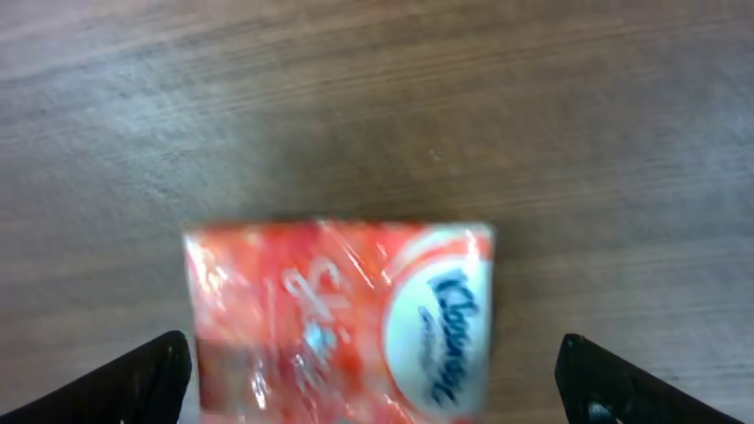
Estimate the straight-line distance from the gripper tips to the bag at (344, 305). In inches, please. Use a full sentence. The bag at (344, 305) is located 0.7 inches from the end effector's fingertips.
